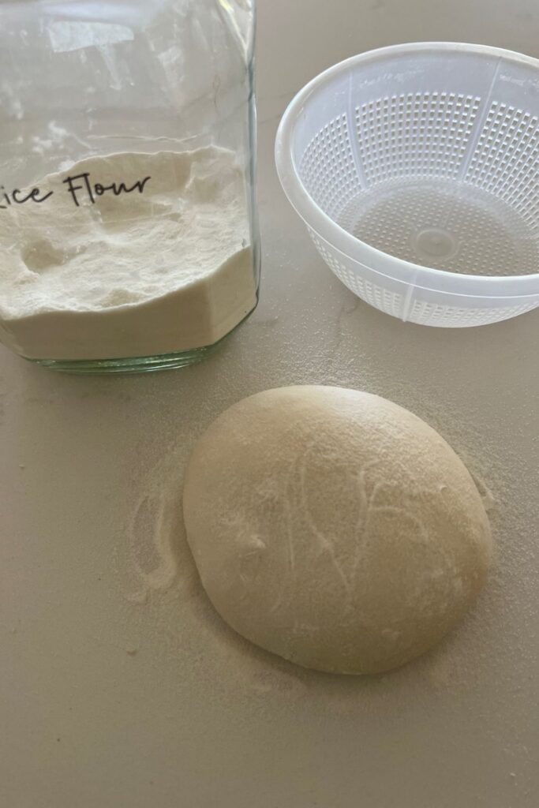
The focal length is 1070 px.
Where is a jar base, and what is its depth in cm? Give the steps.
Location: (136, 361)
Endpoints: (24, 358), (249, 316)
Size in pixels = sqrt((249 - 24)^2 + (358 - 316)^2) = 229 px
Physical size ≈ 15.0 cm
Depth = focal length * physical size / size in pixels = 1070 * 15.0 / 229 = 70.1 cm
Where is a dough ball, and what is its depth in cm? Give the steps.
Location: (334, 527)
Endpoints: (198, 444), (467, 607)
Size in pixels = sqrt((467 - 198)^2 + (607 - 444)^2) = 315 px
Physical size ≈ 17.4 cm
Depth = focal length * physical size / size in pixels = 1070 * 17.4 / 315 = 59.1 cm
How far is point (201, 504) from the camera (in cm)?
61.5
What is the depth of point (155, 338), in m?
0.660
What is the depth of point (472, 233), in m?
0.783
